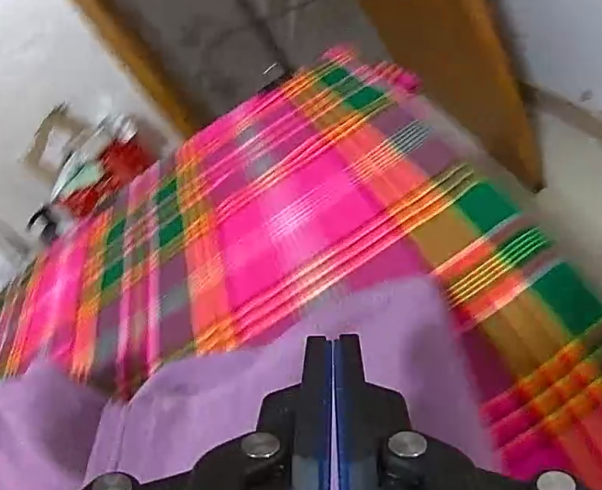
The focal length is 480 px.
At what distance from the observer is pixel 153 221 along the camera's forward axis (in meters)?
0.458

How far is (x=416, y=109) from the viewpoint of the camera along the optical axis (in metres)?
0.338

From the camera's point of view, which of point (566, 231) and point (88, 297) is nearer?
point (88, 297)

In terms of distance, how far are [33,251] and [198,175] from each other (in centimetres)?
148.0

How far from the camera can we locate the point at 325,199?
322 mm

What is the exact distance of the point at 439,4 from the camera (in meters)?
0.928

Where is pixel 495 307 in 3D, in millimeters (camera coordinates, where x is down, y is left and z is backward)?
(28, -85, -197)

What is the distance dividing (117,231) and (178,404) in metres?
0.331

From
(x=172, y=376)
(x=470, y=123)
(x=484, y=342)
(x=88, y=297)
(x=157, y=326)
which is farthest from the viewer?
(x=470, y=123)

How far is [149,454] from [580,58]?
1183mm

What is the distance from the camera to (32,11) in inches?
47.78

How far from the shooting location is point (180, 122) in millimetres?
1565

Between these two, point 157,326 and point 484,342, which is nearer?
point 484,342

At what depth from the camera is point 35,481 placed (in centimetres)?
20.0

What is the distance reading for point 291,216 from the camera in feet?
1.087

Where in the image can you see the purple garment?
(25, 455)

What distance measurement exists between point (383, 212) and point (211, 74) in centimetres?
165.3

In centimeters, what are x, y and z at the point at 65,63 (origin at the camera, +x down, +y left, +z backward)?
(-58.0, 78.0, -134.3)
